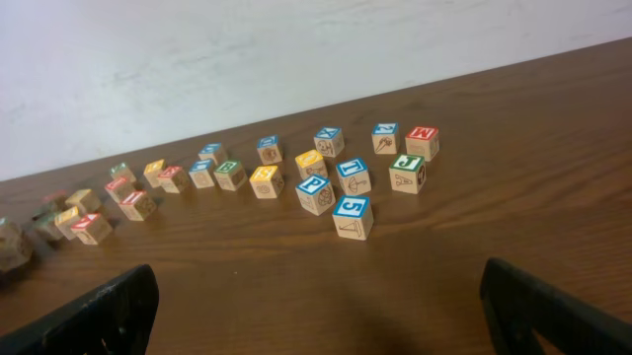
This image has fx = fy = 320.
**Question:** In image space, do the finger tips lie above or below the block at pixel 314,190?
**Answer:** below

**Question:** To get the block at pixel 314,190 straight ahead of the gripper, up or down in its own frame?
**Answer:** down

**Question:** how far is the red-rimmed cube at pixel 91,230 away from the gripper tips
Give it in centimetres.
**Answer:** 43.0

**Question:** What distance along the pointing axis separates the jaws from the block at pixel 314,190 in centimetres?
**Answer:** 23.6

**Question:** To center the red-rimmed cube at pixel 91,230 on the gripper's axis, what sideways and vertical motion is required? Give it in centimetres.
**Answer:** 29.0 left / 16.5 down

